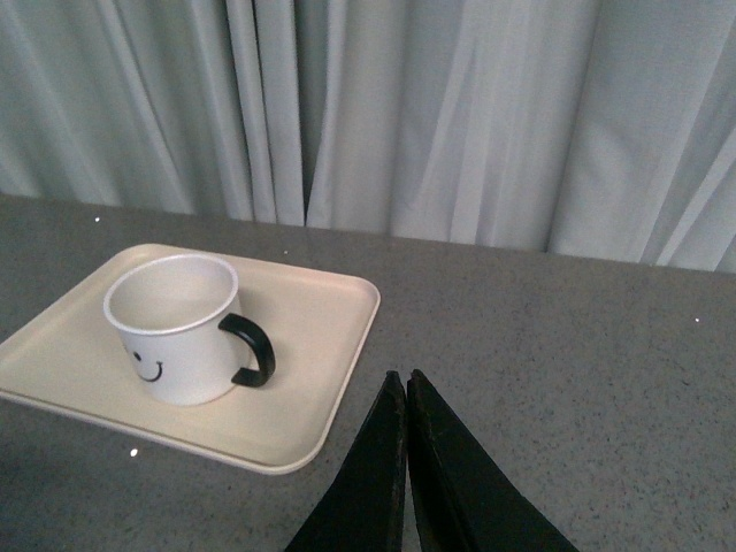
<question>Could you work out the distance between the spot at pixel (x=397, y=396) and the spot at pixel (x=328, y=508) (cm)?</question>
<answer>2.9 cm</answer>
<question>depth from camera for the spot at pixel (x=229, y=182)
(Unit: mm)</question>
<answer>572 mm</answer>
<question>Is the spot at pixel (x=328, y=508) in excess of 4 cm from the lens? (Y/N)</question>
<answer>Y</answer>
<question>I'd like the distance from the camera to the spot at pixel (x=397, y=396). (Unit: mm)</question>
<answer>87 mm</answer>
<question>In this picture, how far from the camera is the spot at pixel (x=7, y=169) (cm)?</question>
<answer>66.3 cm</answer>
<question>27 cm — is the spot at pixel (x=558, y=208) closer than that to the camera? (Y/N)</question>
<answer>N</answer>
